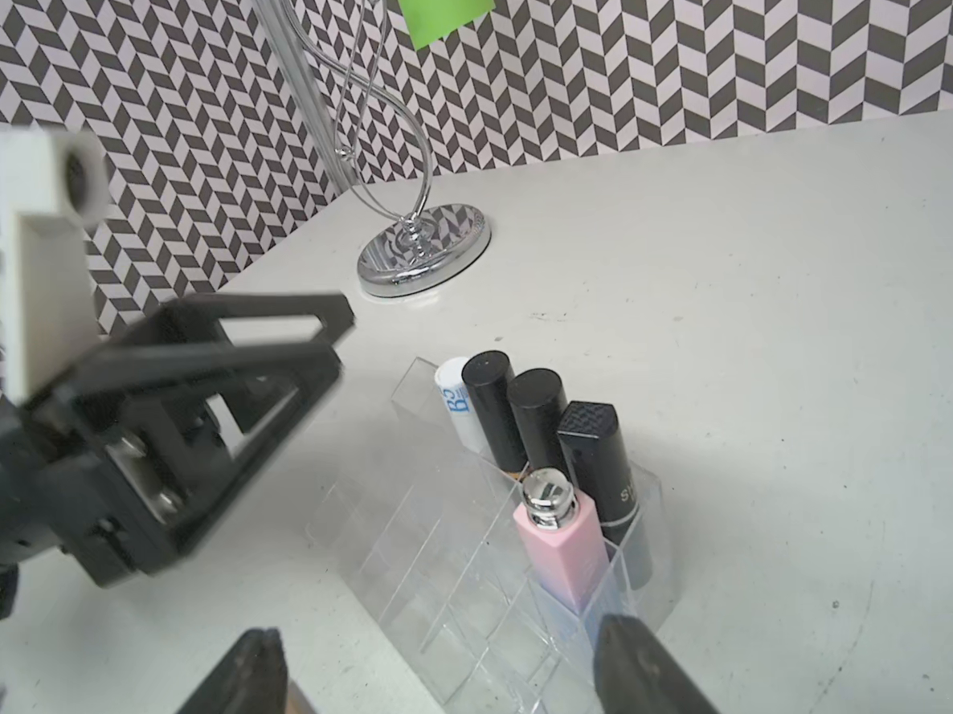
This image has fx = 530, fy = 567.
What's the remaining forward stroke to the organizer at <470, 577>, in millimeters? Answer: 124 millimeters or so.
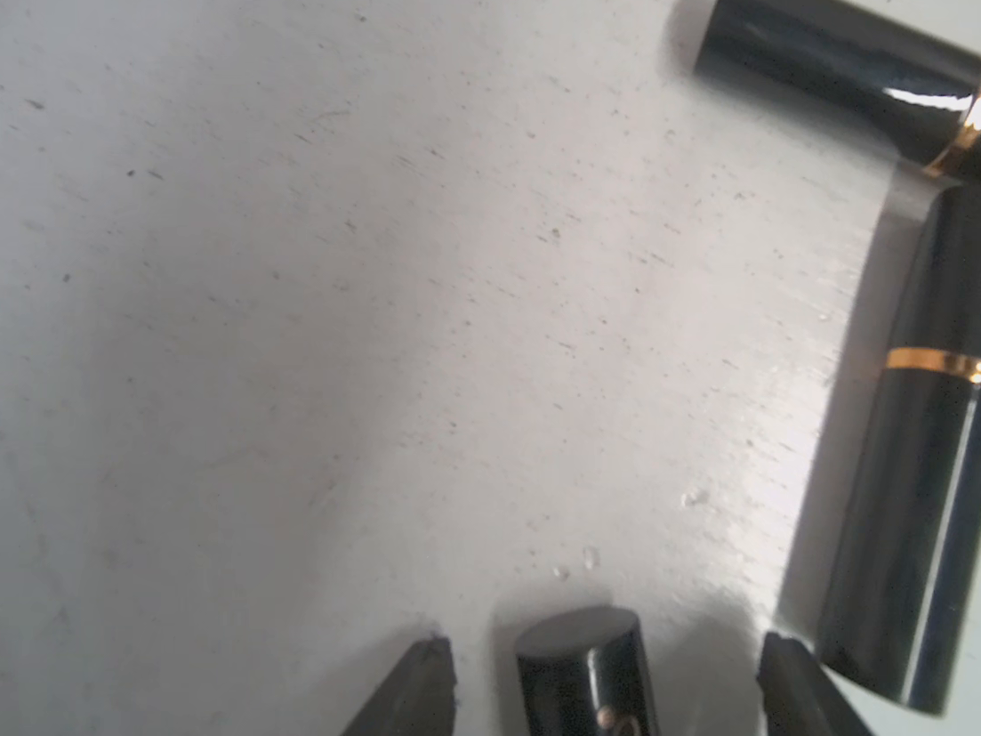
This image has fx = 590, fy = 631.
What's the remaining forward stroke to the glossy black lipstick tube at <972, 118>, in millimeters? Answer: 45 millimeters or so.
